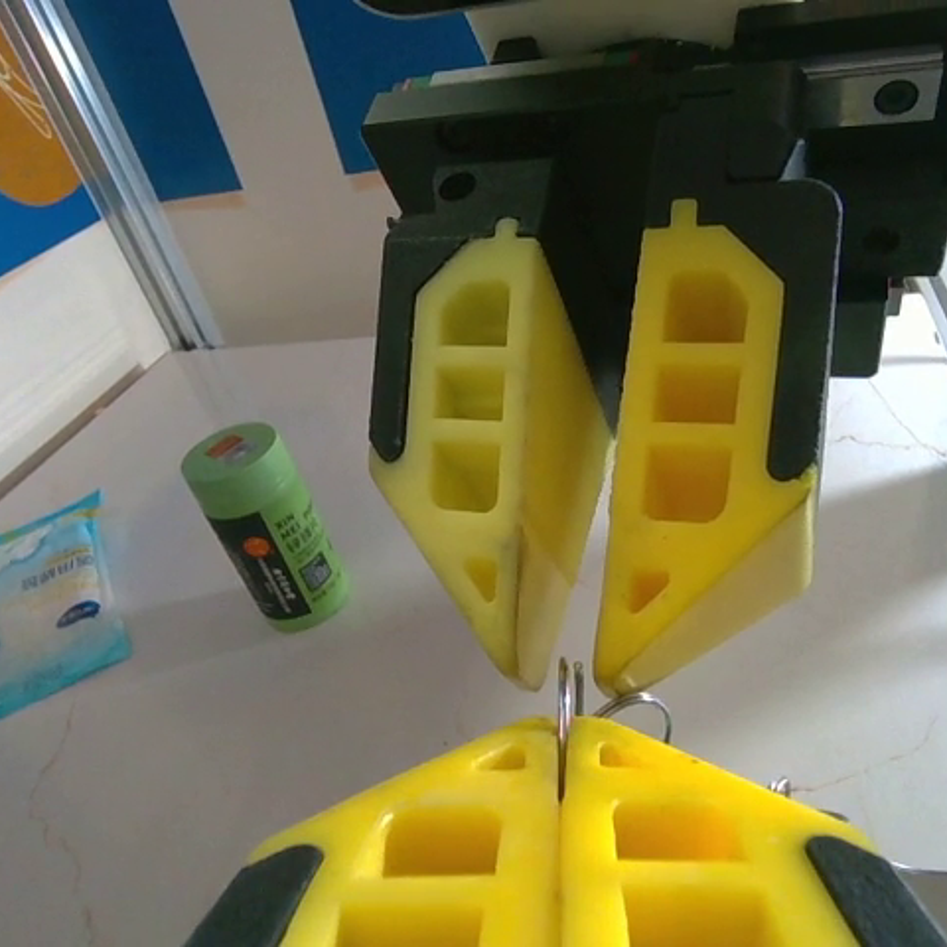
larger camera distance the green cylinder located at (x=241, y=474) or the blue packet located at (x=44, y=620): the blue packet
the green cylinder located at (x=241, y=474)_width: 4.7 centimetres
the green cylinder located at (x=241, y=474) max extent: 11.5 centimetres
